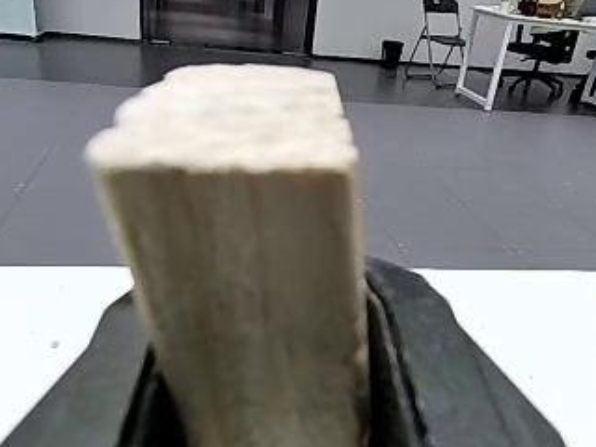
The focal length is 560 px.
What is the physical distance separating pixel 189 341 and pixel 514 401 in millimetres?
35

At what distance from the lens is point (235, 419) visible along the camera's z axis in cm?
6.4

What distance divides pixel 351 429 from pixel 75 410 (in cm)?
3.0

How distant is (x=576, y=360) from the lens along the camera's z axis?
37.4cm

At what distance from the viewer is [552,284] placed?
18.21 inches

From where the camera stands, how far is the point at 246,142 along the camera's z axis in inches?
2.18

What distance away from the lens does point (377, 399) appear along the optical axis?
6.4 cm

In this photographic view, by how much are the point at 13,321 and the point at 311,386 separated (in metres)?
0.340

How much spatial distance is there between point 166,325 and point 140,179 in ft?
0.051

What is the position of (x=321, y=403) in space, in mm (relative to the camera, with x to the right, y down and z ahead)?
(3, 20, 62)

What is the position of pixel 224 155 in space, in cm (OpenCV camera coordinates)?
(-0.7, -0.6, 5.3)

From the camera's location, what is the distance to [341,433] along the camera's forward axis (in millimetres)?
64

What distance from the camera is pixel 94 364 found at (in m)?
0.062

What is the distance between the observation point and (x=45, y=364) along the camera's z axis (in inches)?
12.43

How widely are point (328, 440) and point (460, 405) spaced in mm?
18

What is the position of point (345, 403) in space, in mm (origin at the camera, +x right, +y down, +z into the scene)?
(5, 20, 63)

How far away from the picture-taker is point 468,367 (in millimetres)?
59
